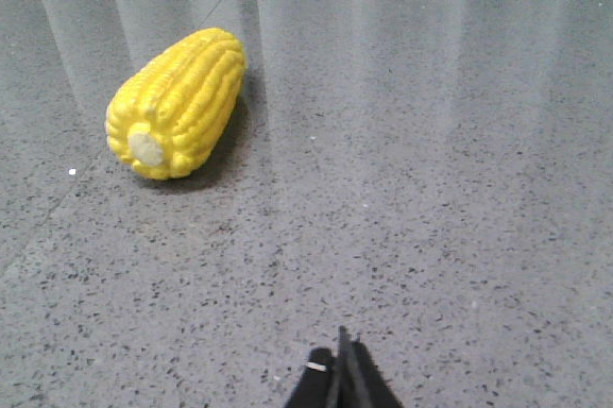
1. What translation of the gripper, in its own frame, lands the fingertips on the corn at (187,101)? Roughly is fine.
Left: 7 cm, up: 5 cm, forward: 16 cm
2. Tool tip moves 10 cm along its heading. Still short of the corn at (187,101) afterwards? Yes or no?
Yes
